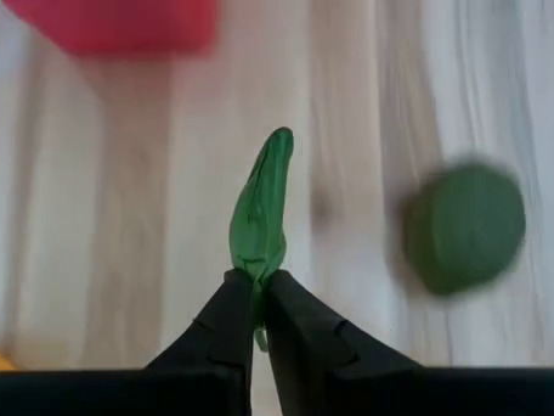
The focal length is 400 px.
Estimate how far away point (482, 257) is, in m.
0.185
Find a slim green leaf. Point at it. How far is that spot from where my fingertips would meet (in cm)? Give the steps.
Where the fingertips would meet: at (260, 288), depth ≈ 10.9 cm
Slim green leaf: at (263, 213), depth ≈ 10.2 cm
Ahead = object depth − fingertip depth = 10.2 − 10.9 = -0.7 cm
Right of the fingertips ≈ 0.0 cm
Down from the fingertips ≈ -2.0 cm
Distance = √(ahead² + right² + down²) = √((-0.7)² + 0.0² + (-2.0)²) = 2.1 cm
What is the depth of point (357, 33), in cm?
25.5
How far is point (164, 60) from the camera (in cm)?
26.4
